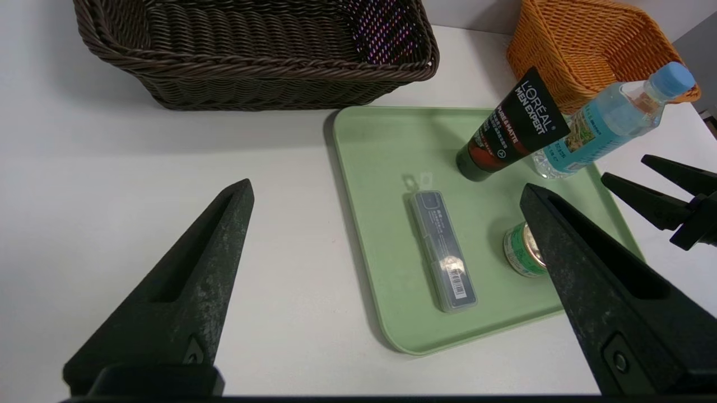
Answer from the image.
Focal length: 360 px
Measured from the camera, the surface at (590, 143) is 41.2 cm away.
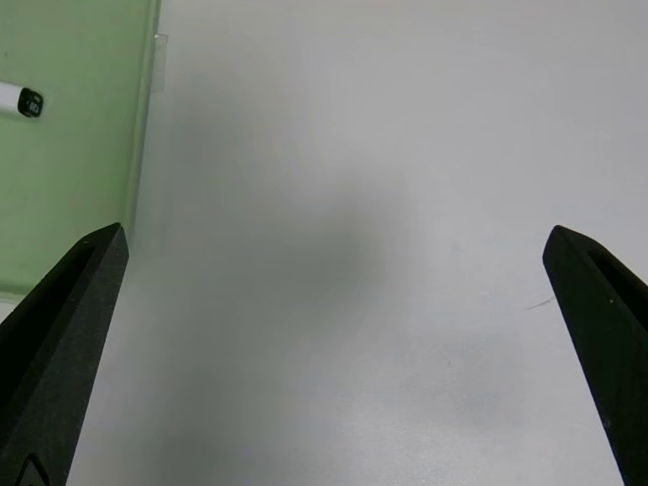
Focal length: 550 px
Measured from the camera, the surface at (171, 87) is 27.5 cm away.
